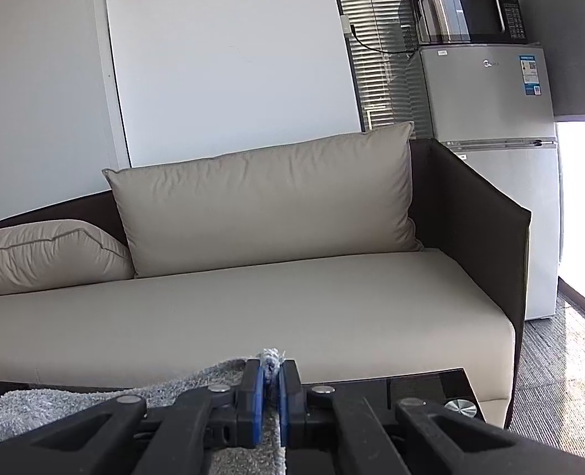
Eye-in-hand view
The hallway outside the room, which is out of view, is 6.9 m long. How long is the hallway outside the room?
The hallway outside the room is 6.9 m long.
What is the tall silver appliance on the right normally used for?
It is normally used for keeping food and drinks cold.
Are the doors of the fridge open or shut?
The doors of the fridge are shut.
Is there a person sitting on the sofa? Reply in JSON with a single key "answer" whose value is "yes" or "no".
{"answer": "no"}
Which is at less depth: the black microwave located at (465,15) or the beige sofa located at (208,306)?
beige sofa
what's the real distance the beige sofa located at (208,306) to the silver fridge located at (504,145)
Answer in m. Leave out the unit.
1.09
